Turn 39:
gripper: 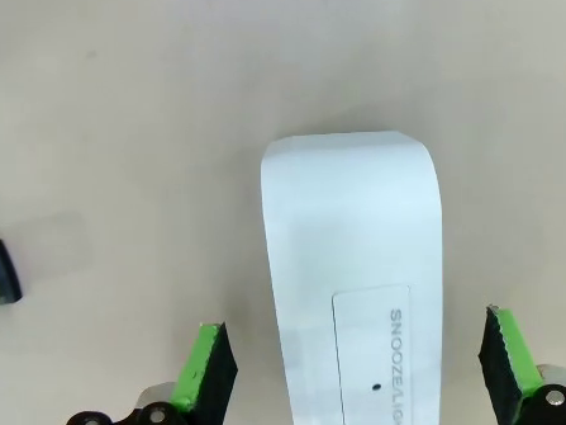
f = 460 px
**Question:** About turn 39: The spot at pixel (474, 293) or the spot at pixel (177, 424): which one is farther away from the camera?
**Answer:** the spot at pixel (474, 293)

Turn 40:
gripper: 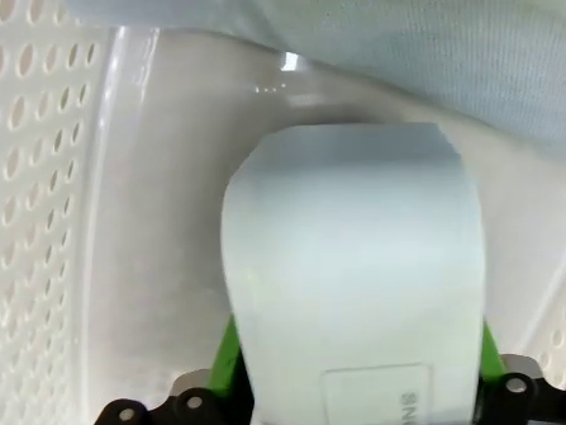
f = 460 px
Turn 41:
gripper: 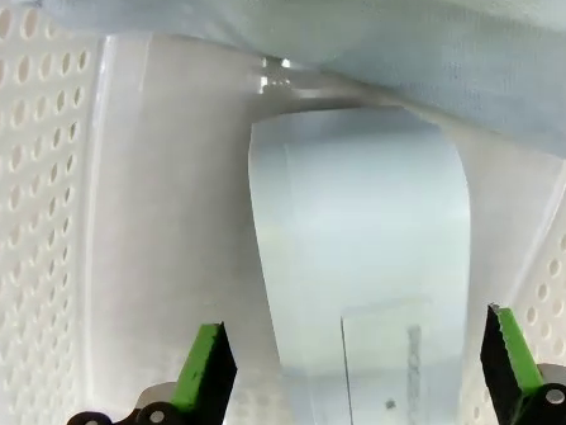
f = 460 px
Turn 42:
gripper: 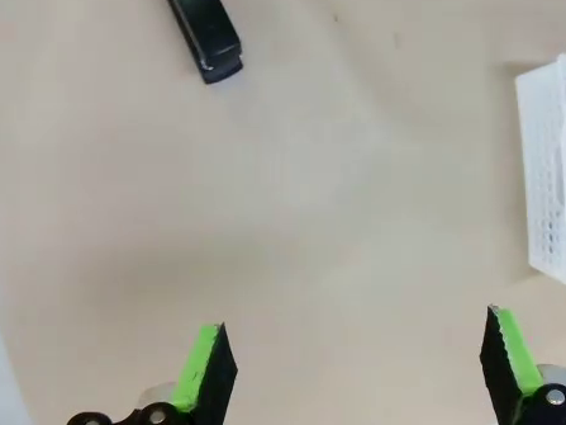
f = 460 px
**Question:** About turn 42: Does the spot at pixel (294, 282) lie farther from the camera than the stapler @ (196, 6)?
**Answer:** yep

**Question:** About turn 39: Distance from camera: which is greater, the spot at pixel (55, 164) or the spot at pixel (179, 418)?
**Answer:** the spot at pixel (55, 164)

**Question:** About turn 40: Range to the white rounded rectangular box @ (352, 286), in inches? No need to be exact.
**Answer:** 3 in

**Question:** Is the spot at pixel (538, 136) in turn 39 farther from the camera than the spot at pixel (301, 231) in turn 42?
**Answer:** nope

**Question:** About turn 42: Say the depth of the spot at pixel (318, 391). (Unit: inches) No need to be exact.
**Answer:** 16 in

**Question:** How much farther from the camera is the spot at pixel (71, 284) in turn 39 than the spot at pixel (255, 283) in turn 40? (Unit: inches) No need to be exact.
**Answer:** 4 in

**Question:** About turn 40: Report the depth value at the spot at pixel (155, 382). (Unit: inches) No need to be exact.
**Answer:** 7 in

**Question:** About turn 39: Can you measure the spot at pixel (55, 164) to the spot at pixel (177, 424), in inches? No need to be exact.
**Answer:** 5 in

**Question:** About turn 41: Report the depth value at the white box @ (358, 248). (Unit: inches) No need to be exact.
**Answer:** 4 in

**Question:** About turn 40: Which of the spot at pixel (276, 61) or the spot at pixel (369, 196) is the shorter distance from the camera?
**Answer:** the spot at pixel (369, 196)

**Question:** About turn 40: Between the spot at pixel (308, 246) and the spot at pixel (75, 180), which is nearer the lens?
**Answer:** the spot at pixel (308, 246)

